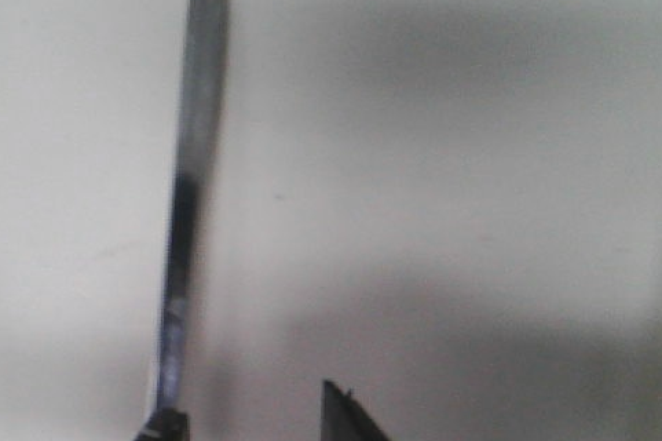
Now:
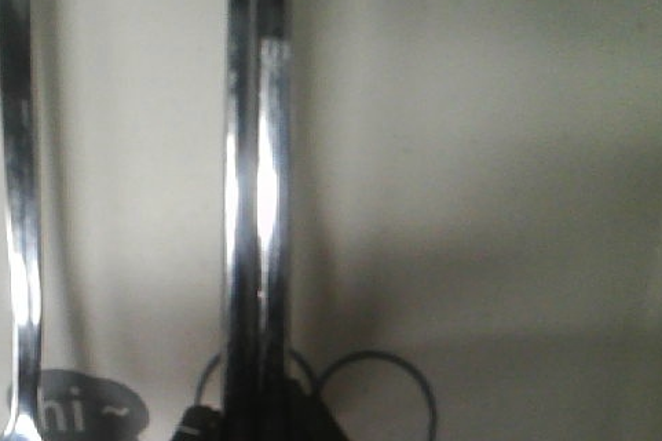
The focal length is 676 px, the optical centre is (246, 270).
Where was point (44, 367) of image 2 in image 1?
out of view
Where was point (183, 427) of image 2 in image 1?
on the gripper
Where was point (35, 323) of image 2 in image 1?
out of view
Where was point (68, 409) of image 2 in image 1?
out of view
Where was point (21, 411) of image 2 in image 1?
out of view
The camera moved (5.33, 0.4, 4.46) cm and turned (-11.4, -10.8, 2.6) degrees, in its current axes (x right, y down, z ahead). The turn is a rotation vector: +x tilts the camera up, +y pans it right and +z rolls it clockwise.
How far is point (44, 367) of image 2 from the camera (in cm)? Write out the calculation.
In image 1: out of view, so can't triangulate
Estimated depth ≈ 14.5 cm
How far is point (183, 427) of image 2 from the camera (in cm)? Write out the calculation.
In image 1: it moves with the camera, so can't triangulate
Estimated depth ≈ 10.3 cm
